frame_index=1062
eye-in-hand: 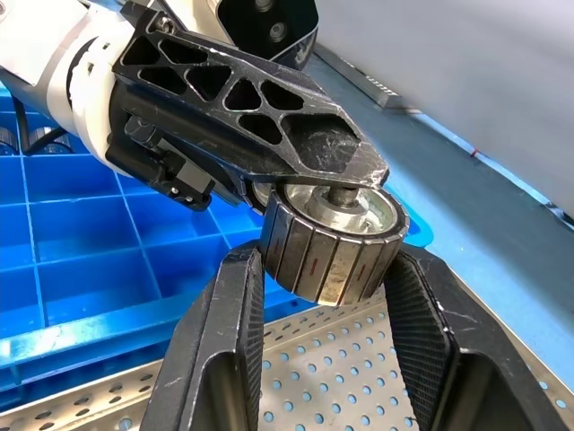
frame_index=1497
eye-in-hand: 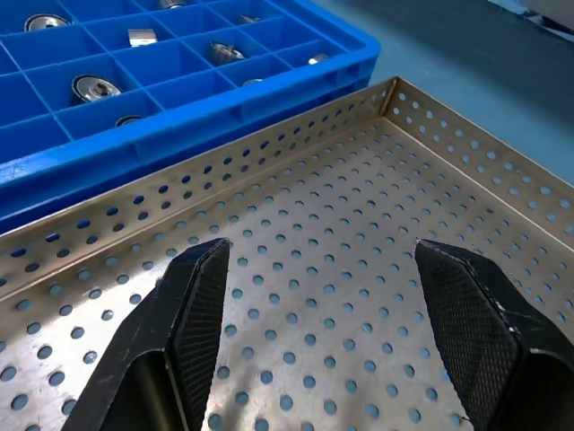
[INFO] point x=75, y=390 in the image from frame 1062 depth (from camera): 0.15 metres.
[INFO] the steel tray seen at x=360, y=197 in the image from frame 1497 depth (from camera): 0.25 metres.
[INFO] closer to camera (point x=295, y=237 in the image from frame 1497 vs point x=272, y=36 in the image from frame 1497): Point x=295, y=237 in the image from frame 1497.
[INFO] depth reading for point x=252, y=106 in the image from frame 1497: 0.22 metres.
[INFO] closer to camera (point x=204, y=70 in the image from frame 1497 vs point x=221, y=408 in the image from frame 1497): Point x=221, y=408 in the image from frame 1497.
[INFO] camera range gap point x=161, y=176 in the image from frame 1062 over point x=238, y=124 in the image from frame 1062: 0.04 metres.
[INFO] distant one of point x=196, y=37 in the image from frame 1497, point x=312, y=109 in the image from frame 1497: Point x=196, y=37 in the image from frame 1497.
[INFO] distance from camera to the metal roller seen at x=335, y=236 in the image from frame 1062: 0.08 metres.
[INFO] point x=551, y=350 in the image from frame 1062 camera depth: 0.33 metres.
